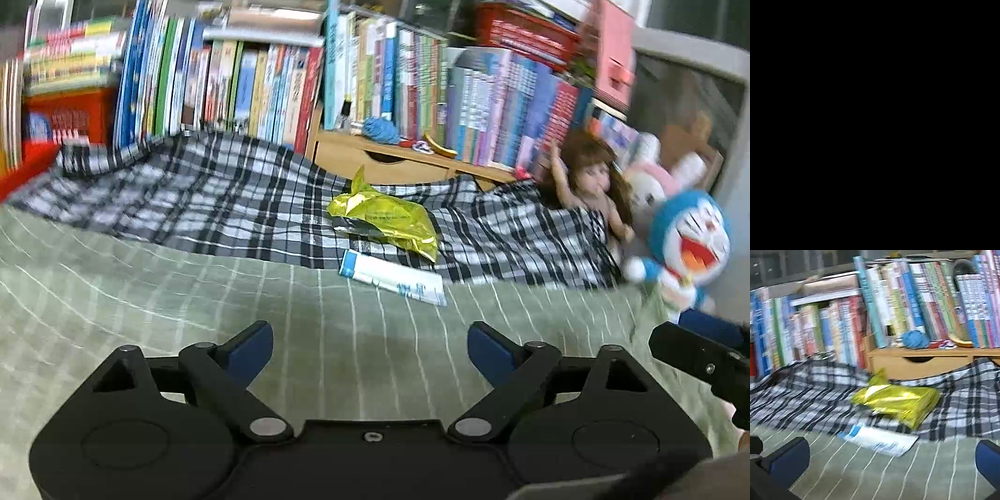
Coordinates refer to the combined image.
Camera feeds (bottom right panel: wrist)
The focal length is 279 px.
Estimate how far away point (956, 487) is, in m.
0.31
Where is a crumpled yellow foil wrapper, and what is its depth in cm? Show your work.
Position in the image: (897, 402)
Edge pixels: (868, 384), (930, 412)
Apparent size = sqrt((930 - 868)^2 + (412 - 384)^2) = 68 px
Actual size: about 13.0 cm
Distance = focal length * actual size / apparent size = 279 * 13.0 / 68 = 53.3 cm
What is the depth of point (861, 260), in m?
0.66
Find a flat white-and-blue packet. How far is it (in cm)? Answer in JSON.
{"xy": [881, 439], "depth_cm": 43.4}
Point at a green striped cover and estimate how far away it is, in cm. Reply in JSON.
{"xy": [934, 471], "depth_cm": 34.8}
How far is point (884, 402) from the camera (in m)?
0.50
